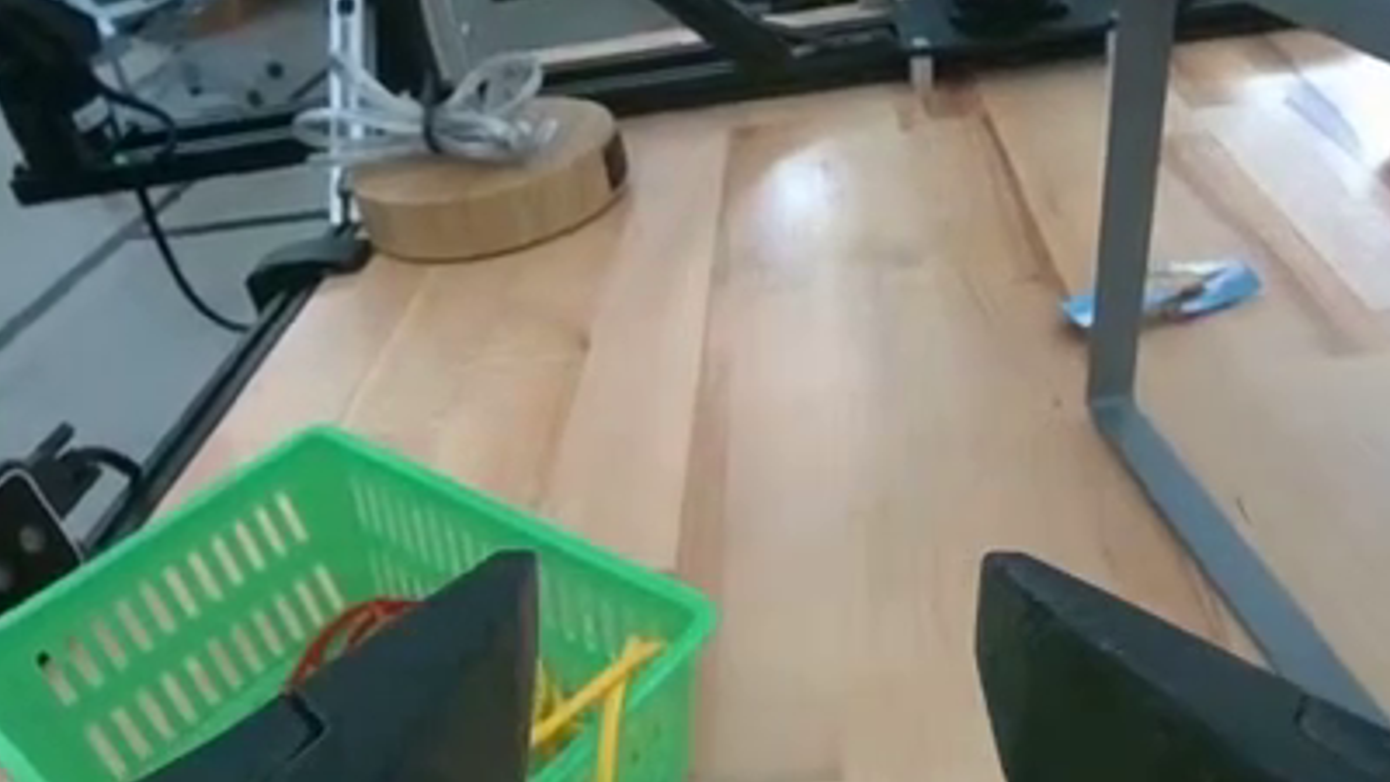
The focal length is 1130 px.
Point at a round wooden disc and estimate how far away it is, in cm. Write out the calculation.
Pixel: (446, 206)
Opposite edges: (371, 236), (621, 141)
Size in the image = sqrt((621 - 371)^2 + (236 - 141)^2) = 267 px
Actual size ≈ 13.3 cm
Distance from the camera = focal length * actual size / size in the image = 1130 * 13.3 / 267 = 56.3 cm
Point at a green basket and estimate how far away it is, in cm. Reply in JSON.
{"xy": [137, 658], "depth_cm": 28.2}
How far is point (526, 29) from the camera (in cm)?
99.7
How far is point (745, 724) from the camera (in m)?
0.277
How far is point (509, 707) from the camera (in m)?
0.090
